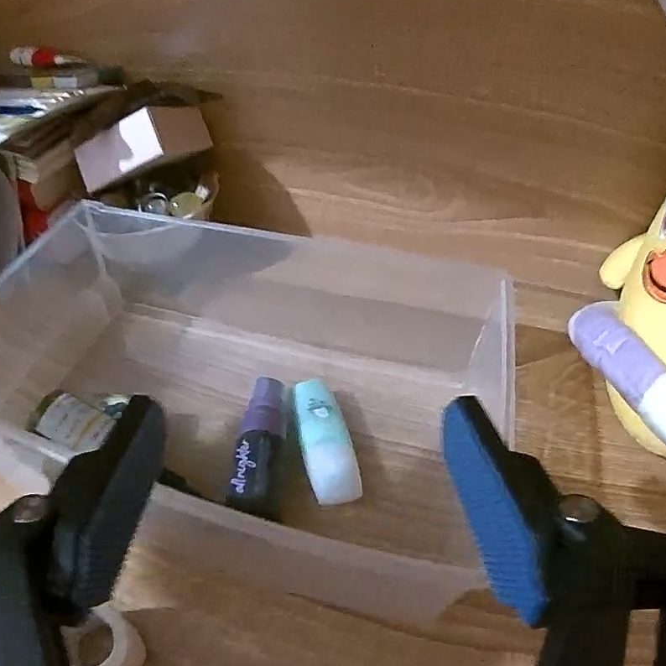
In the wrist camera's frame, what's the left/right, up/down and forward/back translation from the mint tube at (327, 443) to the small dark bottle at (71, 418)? 4.7in to the left, 0.6in up and 0.9in back
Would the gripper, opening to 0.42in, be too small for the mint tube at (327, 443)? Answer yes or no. yes
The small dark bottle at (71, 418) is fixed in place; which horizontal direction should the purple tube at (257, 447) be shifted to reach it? left
